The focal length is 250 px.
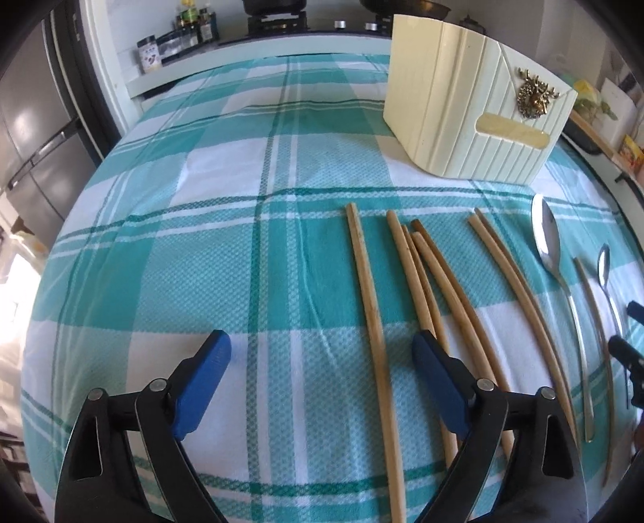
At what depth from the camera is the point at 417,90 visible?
147 mm

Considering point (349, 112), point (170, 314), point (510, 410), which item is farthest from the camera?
point (349, 112)

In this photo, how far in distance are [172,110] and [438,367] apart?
462mm

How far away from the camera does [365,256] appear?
0.136 m

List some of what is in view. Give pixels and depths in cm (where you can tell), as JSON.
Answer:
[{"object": "large spoon", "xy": [547, 237]}, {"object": "checked teal cloth", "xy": [201, 250], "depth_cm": 14.3}, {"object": "smaller spoon", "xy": [604, 265]}]

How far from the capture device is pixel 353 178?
0.571ft

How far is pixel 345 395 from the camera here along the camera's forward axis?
10.0 centimetres

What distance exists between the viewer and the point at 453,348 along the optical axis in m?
0.109

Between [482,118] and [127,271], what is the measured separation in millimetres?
275

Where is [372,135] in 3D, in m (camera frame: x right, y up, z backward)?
(0.050, 0.123, -0.208)

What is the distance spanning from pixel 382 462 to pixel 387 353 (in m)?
0.054

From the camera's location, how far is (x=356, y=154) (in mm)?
191

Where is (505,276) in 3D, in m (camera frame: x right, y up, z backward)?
(0.120, -0.007, -0.129)

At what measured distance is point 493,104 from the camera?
114 mm

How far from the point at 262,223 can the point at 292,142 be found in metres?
0.098

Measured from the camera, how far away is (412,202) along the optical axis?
0.161m

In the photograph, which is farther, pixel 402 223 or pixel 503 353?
pixel 402 223

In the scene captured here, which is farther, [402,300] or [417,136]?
[417,136]
